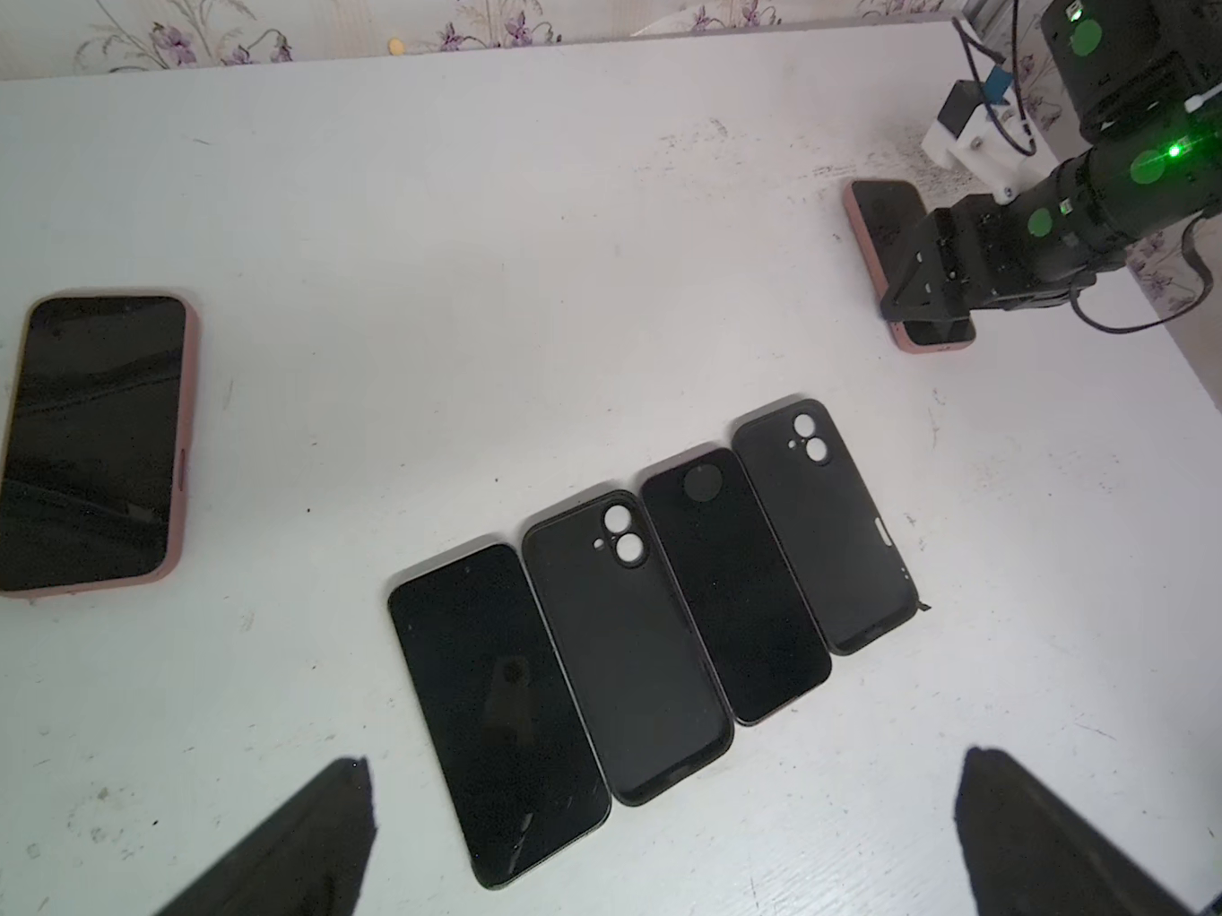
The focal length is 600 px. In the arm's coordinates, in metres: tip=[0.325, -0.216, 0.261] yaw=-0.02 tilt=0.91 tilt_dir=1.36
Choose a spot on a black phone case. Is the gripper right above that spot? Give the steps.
Black phone case: at (853, 576)
Going straight down, the gripper lands at: (561, 747)
Offset right in the picture ≈ 0.179 m
Offset up in the picture ≈ 0.092 m
Picture right, in the arm's axes = (cos(yaw), sin(yaw)) = (cos(-0.02), sin(-0.02)) = (1.000, -0.020)
Picture up, in the arm's axes = (-sin(yaw), cos(yaw)) = (0.020, 1.000)
Move = offset right × picture right + offset up × picture up = 0.179 × (1.000, -0.020) + 0.092 × (0.020, 1.000) = (0.181, 0.088) m
Target = tip + move = (0.325, -0.216) + (0.181, 0.088) = (0.506, -0.128) m
Length of the move = √(0.181² + 0.088²) = 0.201 m
Lined up (within 0.02 m)? 0.201 ≥ 0.02, so no
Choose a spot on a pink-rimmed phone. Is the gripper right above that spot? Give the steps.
Pink-rimmed phone: at (87, 524)
Going straight down, the gripper lands at: (561, 747)
Offset right in the picture ≈ -0.235 m
Offset up in the picture ≈ 0.092 m
Picture right, in the arm's axes = (cos(yaw), sin(yaw)) = (cos(-0.02), sin(-0.02)) = (1.000, -0.020)
Picture up, in the arm's axes = (-sin(yaw), cos(yaw)) = (0.020, 1.000)
Move = offset right × picture right + offset up × picture up = -0.235 × (1.000, -0.020) + 0.092 × (0.020, 1.000) = (-0.233, 0.097) m
Target = tip + move = (0.325, -0.216) + (-0.233, 0.097) = (0.092, -0.119) m
Length of the move = √((-0.233)² + 0.097²) = 0.252 m
Lined up (within 0.02 m)? 0.252 ≥ 0.02, so no
